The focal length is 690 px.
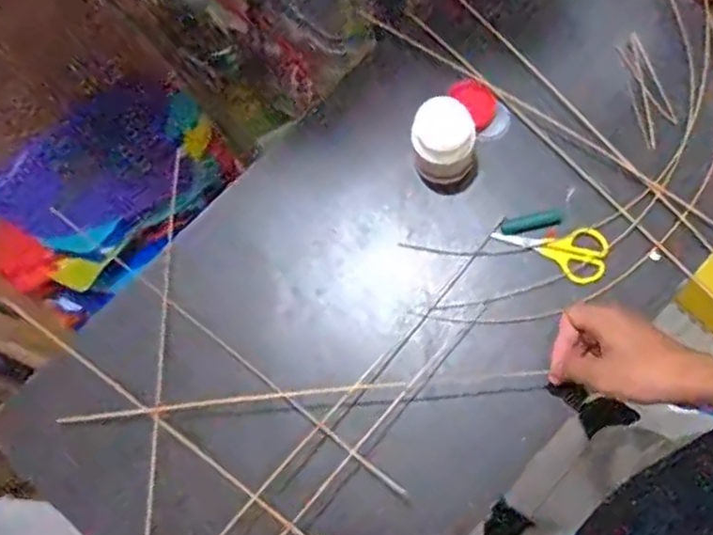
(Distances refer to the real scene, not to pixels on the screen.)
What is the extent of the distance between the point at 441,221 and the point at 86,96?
3.094ft

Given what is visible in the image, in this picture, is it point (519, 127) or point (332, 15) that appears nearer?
point (519, 127)

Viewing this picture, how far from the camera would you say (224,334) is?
26.37 inches

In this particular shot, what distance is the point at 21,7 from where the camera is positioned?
4.631 feet

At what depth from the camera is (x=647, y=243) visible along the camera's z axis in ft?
2.137

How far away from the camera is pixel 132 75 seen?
1387 millimetres

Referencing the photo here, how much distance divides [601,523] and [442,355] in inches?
8.48

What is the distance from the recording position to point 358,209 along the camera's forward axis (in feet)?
2.251

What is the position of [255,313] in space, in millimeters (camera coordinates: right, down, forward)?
(-93, 44, 674)

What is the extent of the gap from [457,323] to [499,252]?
0.271ft

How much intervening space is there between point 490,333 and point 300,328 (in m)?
0.181

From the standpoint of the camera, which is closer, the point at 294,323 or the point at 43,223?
the point at 294,323

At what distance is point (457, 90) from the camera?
693mm

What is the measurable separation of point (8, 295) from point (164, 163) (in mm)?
352

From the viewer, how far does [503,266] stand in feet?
2.187

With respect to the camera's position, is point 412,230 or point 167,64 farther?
point 167,64

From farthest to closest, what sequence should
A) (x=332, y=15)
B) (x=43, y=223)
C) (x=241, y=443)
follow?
(x=43, y=223) → (x=332, y=15) → (x=241, y=443)

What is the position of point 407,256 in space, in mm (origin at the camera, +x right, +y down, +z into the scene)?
(51, -11, 679)

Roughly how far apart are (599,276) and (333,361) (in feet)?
0.876

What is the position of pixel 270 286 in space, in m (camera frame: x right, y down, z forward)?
(-0.080, 0.018, 0.679)

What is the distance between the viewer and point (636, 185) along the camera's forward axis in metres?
0.659

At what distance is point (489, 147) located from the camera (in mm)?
688

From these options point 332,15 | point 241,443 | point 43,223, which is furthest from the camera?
point 43,223
